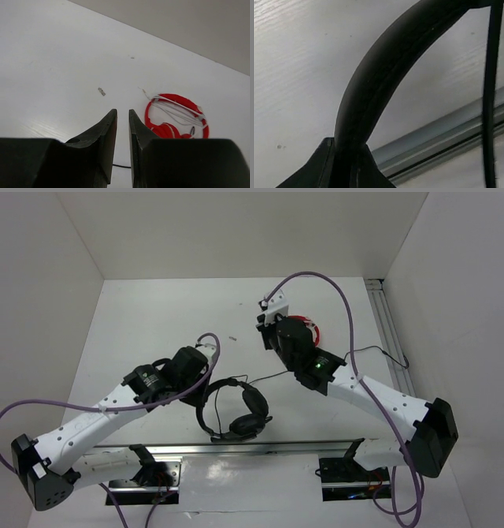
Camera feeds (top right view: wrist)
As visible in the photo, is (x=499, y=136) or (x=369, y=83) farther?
(x=499, y=136)

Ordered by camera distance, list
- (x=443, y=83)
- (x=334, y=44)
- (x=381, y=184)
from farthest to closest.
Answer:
(x=443, y=83) → (x=334, y=44) → (x=381, y=184)

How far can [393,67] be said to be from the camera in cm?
10.7

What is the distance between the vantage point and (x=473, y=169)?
334 mm

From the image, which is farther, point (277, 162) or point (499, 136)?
point (499, 136)

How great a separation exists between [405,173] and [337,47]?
0.464 ft

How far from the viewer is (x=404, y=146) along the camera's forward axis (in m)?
0.32

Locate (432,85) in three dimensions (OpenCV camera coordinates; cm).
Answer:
(4.9, -0.8, 30.9)

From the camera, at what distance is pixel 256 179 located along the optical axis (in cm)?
30.2

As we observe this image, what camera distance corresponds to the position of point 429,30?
106 mm

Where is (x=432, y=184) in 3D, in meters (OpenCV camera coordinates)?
(0.054, 0.091, 0.331)

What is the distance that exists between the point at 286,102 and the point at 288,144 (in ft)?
0.13

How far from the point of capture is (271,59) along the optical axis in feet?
0.91

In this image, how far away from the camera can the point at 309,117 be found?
0.972 ft

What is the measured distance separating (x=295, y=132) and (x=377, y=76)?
209 mm

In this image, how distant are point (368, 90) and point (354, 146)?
0.066 feet

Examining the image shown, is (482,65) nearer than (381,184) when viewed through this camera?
No

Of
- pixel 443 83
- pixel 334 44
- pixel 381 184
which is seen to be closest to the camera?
pixel 381 184

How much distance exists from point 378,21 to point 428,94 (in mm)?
82

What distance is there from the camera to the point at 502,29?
0.31 m

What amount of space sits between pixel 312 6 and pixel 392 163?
0.16 metres

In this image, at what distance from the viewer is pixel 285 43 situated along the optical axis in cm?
27.6

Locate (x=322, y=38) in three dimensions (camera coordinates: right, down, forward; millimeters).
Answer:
(-49, -47, 281)
